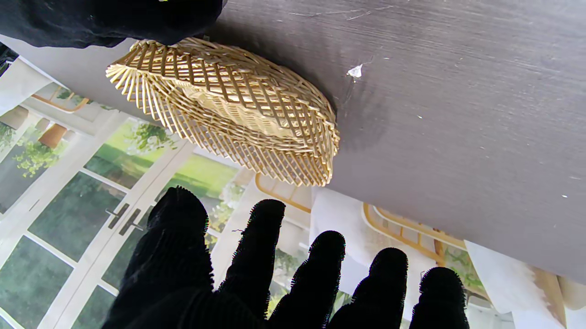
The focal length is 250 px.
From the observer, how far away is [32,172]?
2.505 feet

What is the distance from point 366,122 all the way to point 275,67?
0.119 meters

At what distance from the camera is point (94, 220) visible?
668 millimetres

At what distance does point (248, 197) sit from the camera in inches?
24.76

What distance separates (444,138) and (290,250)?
40.9 cm

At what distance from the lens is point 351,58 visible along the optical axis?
8.49 inches

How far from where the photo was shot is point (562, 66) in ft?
0.491

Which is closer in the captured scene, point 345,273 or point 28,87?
point 345,273

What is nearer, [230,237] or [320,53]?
[320,53]

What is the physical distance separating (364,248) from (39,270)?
82.1 centimetres

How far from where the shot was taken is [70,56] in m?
0.549

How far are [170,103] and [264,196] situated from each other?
314 mm

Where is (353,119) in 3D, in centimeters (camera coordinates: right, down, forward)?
(7.8, -6.5, 29.2)

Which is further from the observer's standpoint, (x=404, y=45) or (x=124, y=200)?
(x=124, y=200)

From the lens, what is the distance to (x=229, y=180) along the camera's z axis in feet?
2.151

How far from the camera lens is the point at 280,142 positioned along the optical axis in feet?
1.266

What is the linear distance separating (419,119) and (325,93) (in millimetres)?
98

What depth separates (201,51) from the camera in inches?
9.88

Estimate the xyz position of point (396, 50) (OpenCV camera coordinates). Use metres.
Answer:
(0.084, -0.095, 0.190)

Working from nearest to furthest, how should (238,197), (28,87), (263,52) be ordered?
(263,52), (238,197), (28,87)

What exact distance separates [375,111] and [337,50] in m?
0.081

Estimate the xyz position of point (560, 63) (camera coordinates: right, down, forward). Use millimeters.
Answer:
(167, -68, 149)

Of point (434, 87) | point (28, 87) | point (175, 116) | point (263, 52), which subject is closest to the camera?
point (434, 87)
